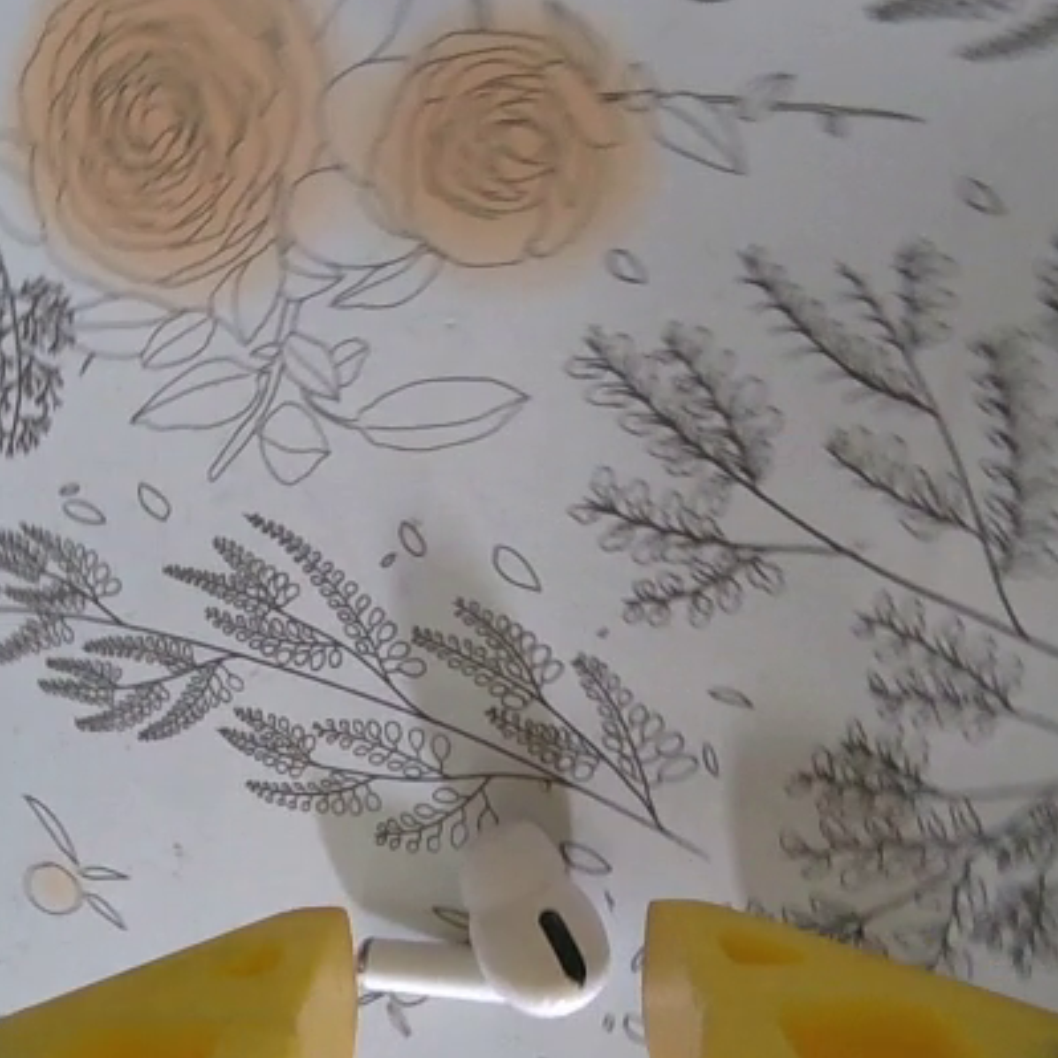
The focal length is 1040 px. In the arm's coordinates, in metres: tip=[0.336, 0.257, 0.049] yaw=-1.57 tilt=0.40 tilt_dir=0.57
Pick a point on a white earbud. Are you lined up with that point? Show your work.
White earbud: pixel (536, 958)
Spot straight below the gripper: (560, 818)
Offset right in the picture ≈ -0.001 m
Offset up in the picture ≈ -0.012 m
Picture right, in the arm's axes = (cos(yaw), sin(yaw)) = (cos(-1.57), sin(-1.57)) = (0.001, -1.000)
Picture up, in the arm's axes = (-sin(yaw), cos(yaw)) = (1.000, 0.001)
Move = offset right × picture right + offset up × picture up = -0.001 × (0.001, -1.000) + (-0.012) × (1.000, 0.001) = (-0.012, 0.001) m
New position = tip + move = (0.336, 0.257) + (-0.012, 0.001) = (0.324, 0.258) m
Distance to move = √((-0.012)² + 0.001²) = 0.012 m
Lined up (within 0.02 m)? 0.012 < 0.02, so yes
